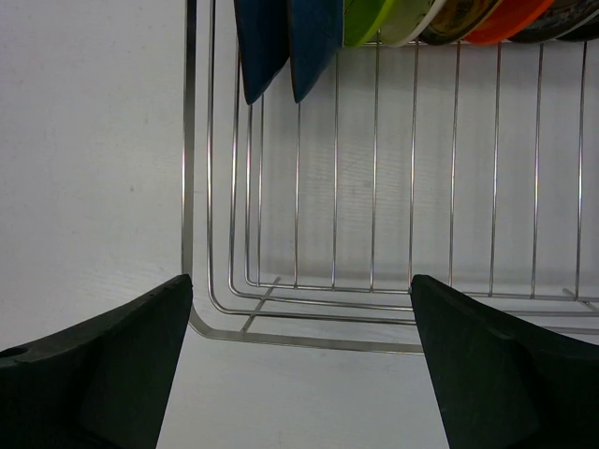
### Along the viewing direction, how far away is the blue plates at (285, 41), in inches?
It's roughly 8.8 in from the lens.

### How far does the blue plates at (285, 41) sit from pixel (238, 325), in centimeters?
It's about 22.8 cm.

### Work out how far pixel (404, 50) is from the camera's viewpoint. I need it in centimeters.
Close to 30.2 cm.

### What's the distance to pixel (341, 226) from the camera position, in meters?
Approximately 0.310 m.

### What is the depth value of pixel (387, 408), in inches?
I'd estimate 12.1 in.

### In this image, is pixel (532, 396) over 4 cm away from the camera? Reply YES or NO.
YES

